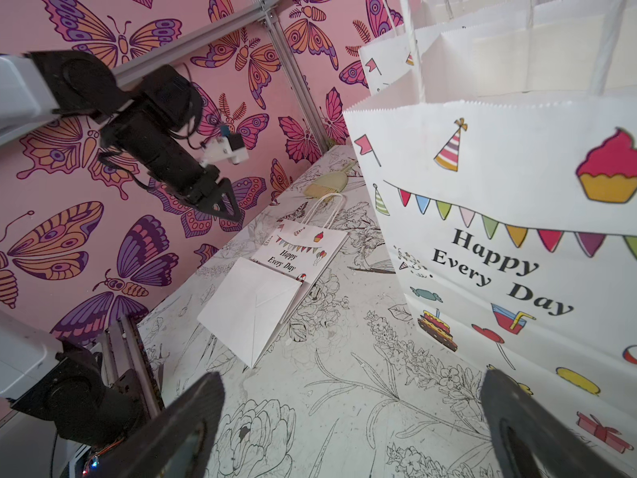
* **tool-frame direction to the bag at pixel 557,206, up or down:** up
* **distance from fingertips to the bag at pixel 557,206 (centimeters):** 12
